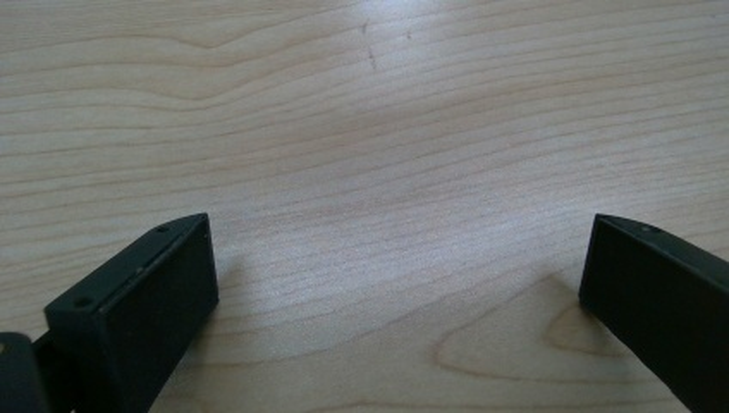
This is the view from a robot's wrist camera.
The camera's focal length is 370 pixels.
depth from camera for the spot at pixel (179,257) 2.7 in
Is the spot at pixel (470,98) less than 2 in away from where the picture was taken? no
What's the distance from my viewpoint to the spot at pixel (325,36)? 5.4 in
